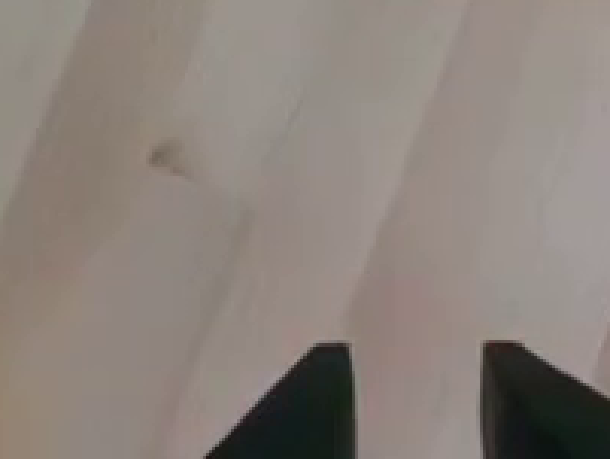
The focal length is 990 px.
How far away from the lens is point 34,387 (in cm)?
38.7

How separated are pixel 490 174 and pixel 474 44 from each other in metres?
0.051

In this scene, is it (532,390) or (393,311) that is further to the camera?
(393,311)

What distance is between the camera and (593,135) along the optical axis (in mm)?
370

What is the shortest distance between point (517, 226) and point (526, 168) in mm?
22

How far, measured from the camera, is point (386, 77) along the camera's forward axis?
1.254 ft

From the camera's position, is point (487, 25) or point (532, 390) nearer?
point (532, 390)

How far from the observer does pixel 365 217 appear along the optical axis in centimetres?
37.7

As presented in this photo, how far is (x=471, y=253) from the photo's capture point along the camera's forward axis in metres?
0.370

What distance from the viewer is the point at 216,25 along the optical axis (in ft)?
1.292

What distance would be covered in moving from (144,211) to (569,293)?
166 millimetres

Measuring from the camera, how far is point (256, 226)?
382 mm

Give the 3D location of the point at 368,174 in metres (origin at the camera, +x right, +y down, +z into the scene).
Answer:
(0.025, -0.021, 0.379)

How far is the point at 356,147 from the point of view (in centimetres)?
38.1

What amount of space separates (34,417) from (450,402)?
0.527 ft

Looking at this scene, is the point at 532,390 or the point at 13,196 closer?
the point at 532,390

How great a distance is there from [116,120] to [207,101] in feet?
0.123

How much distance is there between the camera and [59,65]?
0.401m

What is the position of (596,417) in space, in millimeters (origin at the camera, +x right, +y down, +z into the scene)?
(25, 16, 85)

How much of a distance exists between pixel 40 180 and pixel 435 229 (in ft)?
0.517

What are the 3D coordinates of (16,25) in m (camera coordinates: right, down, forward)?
(-0.117, -0.083, 0.405)
